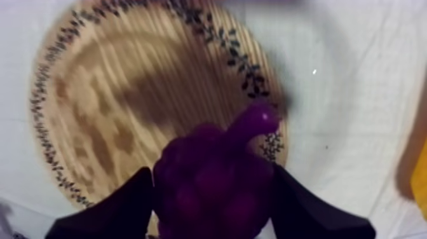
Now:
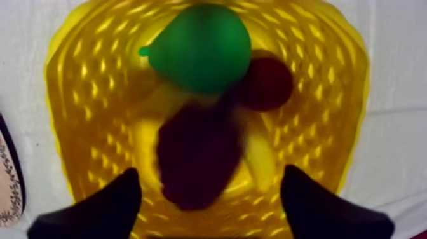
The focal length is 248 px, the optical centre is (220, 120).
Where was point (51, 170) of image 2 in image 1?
[326, 176]
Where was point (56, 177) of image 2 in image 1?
[328, 184]
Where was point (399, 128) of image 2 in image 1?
out of view
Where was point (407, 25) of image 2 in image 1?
out of view
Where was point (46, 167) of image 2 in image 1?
[321, 173]
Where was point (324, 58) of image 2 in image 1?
out of view
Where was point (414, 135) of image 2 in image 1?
out of view
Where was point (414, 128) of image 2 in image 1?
out of view
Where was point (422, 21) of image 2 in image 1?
out of view
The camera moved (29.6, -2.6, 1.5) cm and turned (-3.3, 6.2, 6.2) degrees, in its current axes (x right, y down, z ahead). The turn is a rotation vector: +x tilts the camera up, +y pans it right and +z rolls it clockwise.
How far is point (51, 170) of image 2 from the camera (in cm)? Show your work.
Match in image 1: (326, 176)
Lens distortion: too large to triangulate
Depth ≈ 24.3 cm
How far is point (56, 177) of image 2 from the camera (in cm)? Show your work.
Match in image 1: (328, 184)
Lens distortion: too large to triangulate
Depth ≈ 24.7 cm
